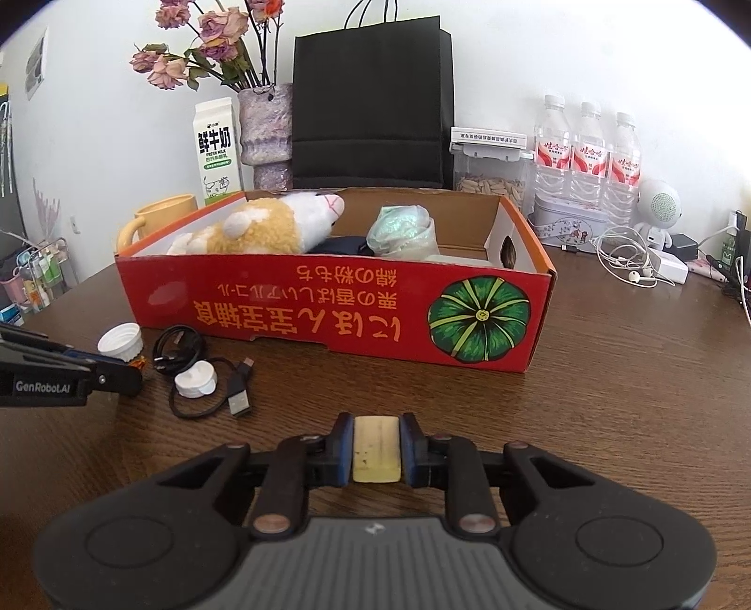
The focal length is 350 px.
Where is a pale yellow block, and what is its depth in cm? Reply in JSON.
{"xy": [377, 451], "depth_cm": 12.2}
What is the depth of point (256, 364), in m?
0.23
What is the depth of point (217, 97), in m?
0.61
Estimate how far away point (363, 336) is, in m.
0.22
